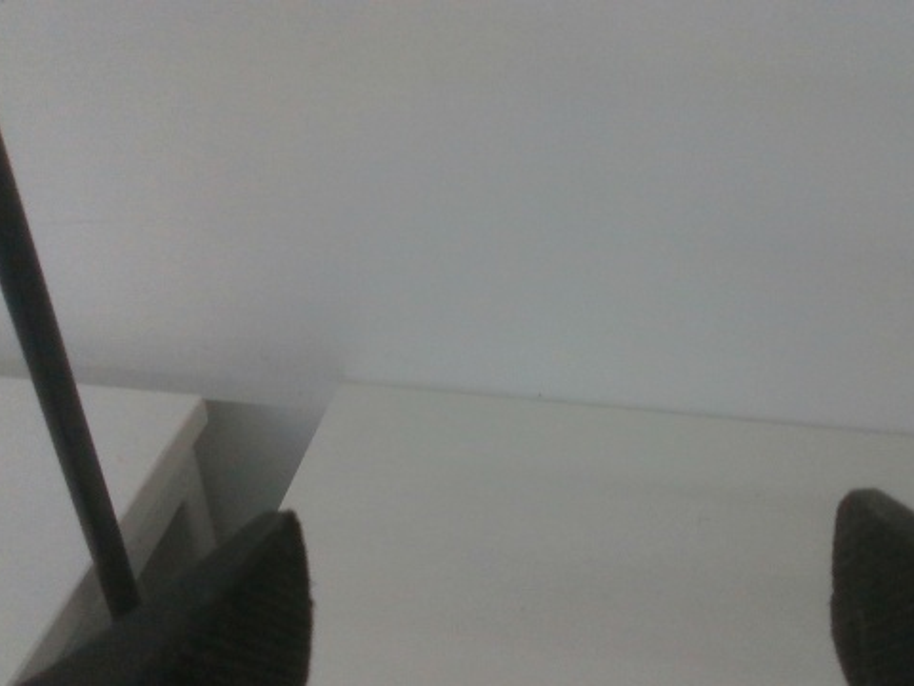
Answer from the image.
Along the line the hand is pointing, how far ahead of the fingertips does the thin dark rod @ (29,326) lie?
I'd say 270 mm.
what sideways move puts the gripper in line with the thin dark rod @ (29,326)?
Roughly 239 mm left.
